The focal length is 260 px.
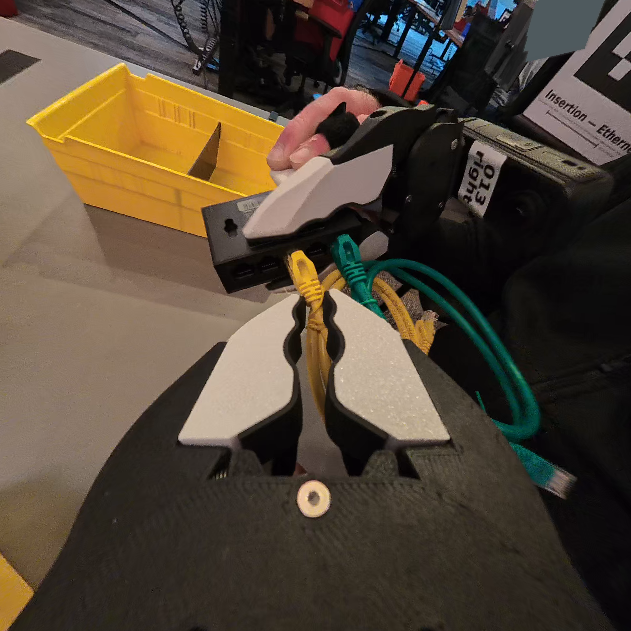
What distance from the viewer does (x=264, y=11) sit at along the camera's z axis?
5.430 ft

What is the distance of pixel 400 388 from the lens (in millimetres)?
75

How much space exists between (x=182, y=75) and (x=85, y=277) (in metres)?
2.666

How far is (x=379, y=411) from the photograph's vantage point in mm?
69

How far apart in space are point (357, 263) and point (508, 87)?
214.2cm

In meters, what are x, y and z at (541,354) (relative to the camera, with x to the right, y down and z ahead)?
(0.223, 0.039, 0.261)

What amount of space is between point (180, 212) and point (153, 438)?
37.2 cm

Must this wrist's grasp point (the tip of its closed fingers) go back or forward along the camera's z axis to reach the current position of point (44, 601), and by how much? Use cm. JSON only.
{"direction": "back", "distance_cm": 10.2}

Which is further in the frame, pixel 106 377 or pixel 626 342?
pixel 106 377

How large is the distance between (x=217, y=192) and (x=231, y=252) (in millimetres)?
234

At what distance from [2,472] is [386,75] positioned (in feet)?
18.407

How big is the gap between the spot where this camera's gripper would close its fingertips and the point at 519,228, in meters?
0.121

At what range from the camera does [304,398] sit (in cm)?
32.2

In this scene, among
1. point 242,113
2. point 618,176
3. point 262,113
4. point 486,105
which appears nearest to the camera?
point 618,176

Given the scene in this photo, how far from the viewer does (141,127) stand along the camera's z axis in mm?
446

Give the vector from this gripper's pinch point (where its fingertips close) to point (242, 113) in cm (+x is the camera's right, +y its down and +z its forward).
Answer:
(-11.9, -31.8, 28.8)

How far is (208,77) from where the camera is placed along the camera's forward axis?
2.188 meters

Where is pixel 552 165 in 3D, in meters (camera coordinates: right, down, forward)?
(0.118, -0.074, 0.131)

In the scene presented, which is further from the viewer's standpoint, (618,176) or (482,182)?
(618,176)

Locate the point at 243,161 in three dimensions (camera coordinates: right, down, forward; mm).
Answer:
(-132, -283, 485)

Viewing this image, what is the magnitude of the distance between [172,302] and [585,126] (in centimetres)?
71.1

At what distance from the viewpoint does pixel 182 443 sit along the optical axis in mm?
62

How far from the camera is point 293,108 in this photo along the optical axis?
2.217 metres

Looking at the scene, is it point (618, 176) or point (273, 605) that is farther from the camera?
point (618, 176)

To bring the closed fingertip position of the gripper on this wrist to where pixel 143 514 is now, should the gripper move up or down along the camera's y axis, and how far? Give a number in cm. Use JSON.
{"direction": "down", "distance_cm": 4.8}

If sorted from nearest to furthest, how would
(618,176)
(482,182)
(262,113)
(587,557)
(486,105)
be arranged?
(482,182) < (587,557) < (618,176) < (262,113) < (486,105)

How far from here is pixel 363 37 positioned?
4863 mm
